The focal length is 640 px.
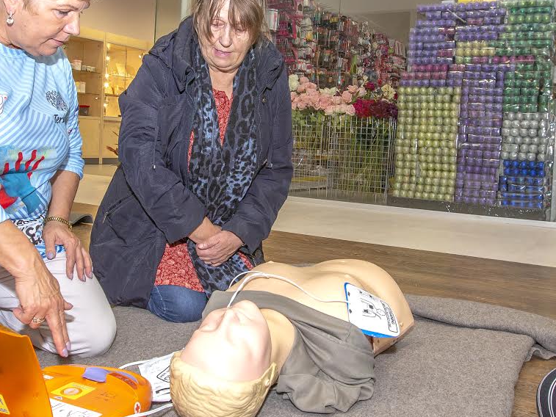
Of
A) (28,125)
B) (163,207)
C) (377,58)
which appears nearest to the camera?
(28,125)

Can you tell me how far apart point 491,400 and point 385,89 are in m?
5.46

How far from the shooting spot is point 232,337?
4.34 ft

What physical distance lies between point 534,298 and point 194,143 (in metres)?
1.67

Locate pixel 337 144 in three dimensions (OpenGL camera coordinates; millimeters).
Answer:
(640, 687, -6732)

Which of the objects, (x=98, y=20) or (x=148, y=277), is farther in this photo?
(x=98, y=20)

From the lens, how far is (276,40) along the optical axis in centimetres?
714

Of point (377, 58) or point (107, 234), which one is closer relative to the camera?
point (107, 234)

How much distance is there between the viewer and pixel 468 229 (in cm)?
511

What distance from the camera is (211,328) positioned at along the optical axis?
1351 millimetres

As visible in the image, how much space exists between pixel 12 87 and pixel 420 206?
492cm

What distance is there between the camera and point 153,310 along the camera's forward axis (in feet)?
7.78

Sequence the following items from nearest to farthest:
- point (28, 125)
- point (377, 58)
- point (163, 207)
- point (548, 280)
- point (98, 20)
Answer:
point (28, 125) < point (163, 207) < point (548, 280) < point (377, 58) < point (98, 20)

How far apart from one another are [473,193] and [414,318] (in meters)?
3.78

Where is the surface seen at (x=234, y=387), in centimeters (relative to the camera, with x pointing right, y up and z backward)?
(-8, -35, -129)

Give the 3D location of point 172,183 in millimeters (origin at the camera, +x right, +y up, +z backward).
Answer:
(-353, 88, -2214)

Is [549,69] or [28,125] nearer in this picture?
[28,125]

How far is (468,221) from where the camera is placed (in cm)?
568

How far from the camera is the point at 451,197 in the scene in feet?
19.6

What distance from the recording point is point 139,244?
2351 millimetres

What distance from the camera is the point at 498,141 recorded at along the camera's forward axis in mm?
5695

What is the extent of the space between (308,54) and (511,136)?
2.54 m

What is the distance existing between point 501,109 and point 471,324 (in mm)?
3978
